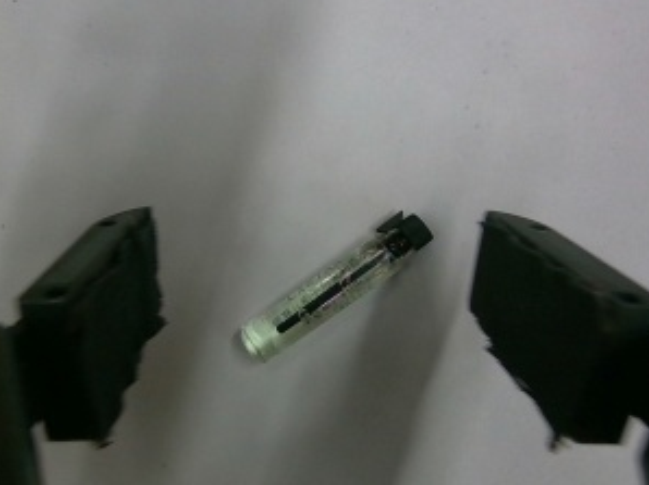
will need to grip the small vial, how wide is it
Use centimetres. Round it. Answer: It's about 1 cm across.
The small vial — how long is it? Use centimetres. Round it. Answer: close to 5 cm
